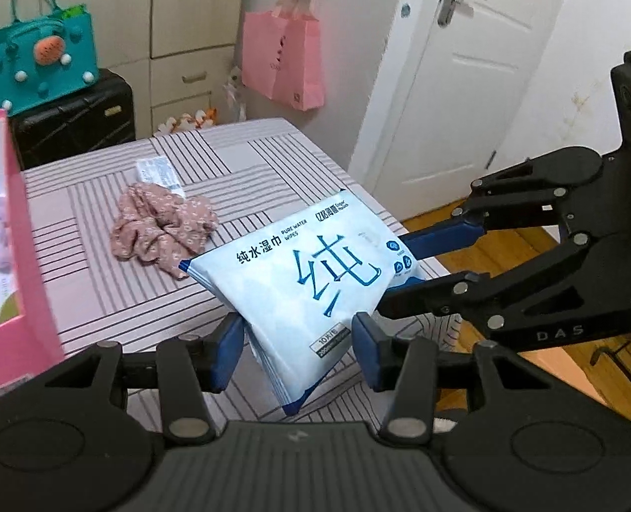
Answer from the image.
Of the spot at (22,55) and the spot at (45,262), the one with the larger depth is the spot at (22,55).
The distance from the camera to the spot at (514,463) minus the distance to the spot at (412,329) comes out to -29.9 cm.
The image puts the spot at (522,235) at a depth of 162.4 cm.
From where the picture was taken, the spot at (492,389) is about 7.2 cm away.
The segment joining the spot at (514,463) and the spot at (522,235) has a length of 186.3 cm.
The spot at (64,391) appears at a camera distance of 6.1 cm.
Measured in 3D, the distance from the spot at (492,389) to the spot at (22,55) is 97.7 cm.
